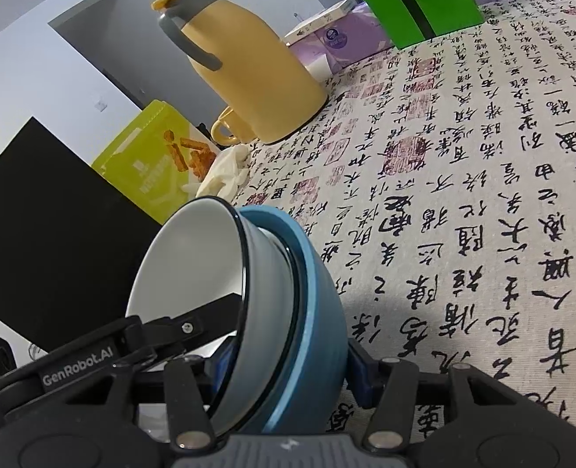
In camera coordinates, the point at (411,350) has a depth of 17.0 centimetres.
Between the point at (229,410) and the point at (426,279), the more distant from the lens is the point at (426,279).
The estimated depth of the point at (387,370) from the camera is 9.3 centimetres.
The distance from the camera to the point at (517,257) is 15.9 centimetres.
